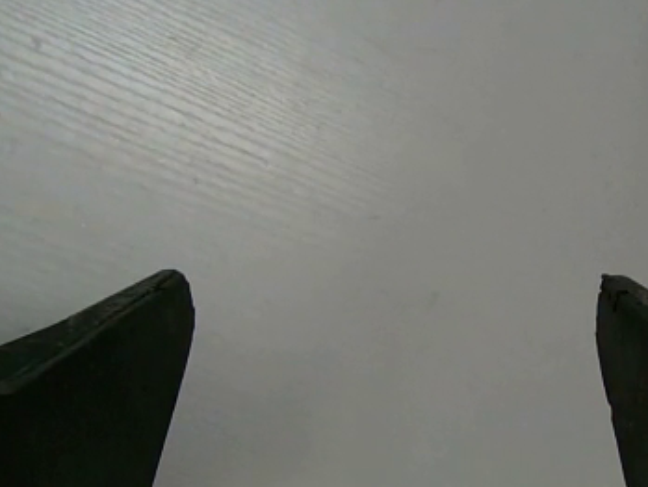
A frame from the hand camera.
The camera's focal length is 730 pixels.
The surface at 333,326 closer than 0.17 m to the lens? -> No.
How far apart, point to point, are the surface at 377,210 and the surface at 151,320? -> Roughly 0.207 m.
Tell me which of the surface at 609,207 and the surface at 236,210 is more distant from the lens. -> The surface at 609,207.
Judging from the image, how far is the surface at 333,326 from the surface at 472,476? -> Roughly 0.109 m.
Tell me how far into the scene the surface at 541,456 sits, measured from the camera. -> Roughly 0.373 m.
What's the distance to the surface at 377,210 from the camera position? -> Roughly 0.331 m.
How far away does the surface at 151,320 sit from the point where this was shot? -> Roughly 0.133 m.
